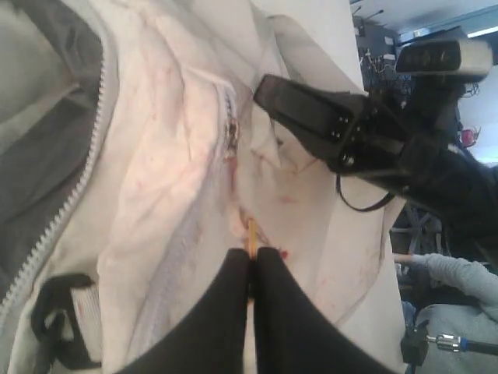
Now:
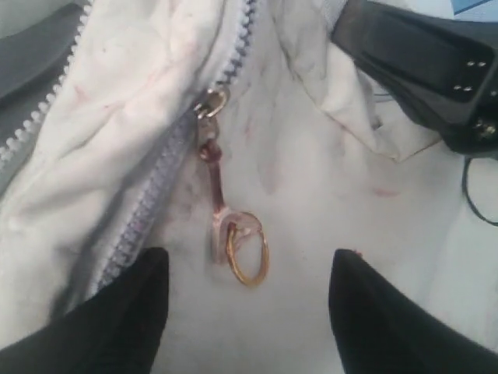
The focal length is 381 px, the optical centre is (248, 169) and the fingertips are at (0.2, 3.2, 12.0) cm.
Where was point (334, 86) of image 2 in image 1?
[257, 130]
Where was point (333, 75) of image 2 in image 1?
[255, 123]
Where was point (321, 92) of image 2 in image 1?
[249, 136]
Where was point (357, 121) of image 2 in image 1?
[270, 151]
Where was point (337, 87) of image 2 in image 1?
[258, 131]
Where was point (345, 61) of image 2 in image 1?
[263, 113]
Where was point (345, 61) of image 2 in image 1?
[262, 113]
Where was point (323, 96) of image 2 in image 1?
[250, 138]
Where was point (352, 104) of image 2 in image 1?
[267, 140]
